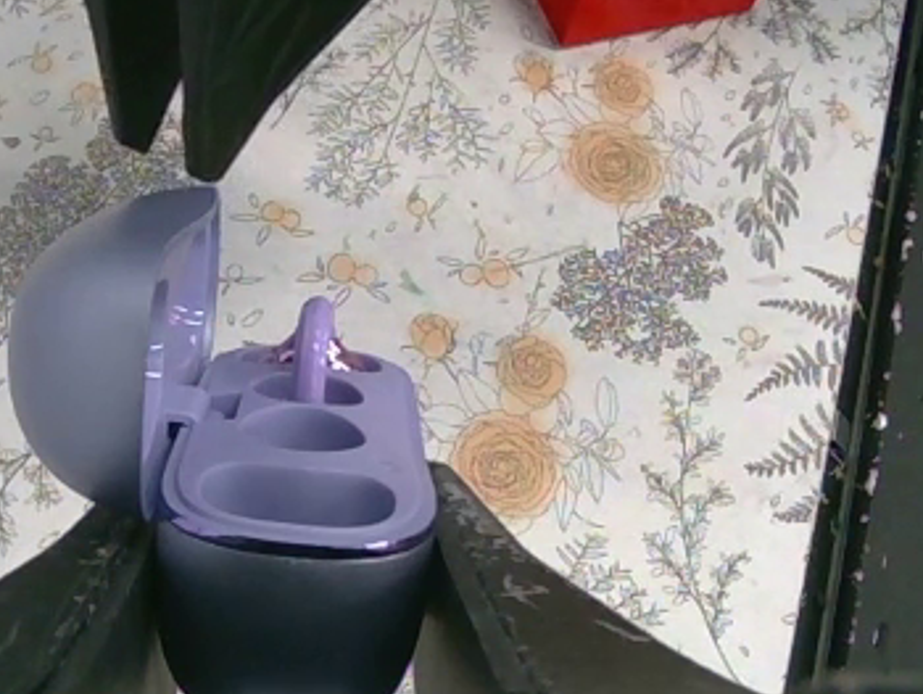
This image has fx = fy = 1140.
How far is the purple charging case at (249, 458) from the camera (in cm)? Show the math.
Physical size ≈ 5.9 cm
Edge pixels: (99, 215), (393, 691)
Size in the image = sqrt((393 - 99)^2 + (691 - 215)^2) = 559 px
Distance from the camera = focal length * physical size / size in the image = 1140 * 5.9 / 559 = 12.0 cm
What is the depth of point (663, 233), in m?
0.463
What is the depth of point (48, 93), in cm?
47.1
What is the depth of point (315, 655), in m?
0.111
